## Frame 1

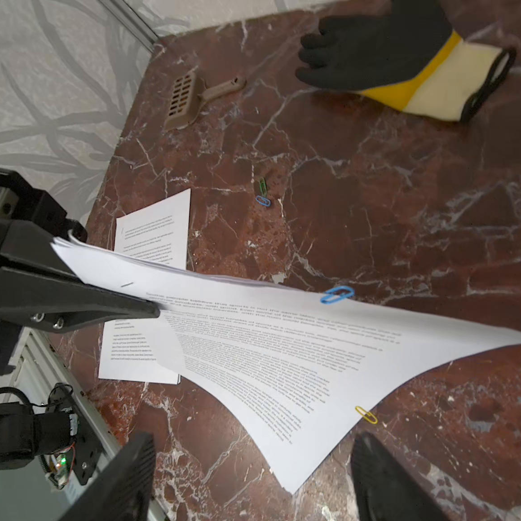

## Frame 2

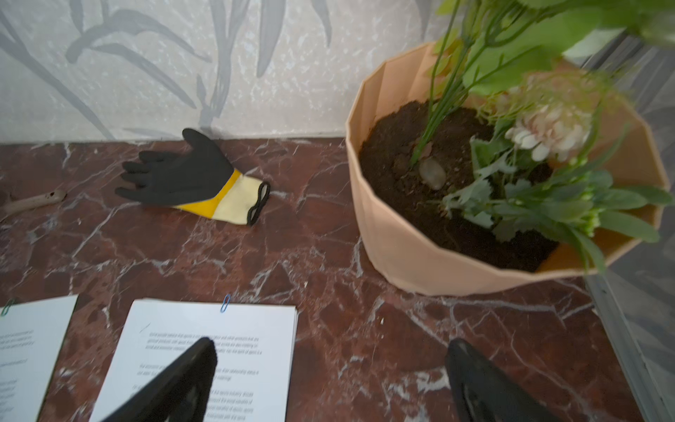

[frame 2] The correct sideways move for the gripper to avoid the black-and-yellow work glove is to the right.
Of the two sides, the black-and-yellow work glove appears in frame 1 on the right.
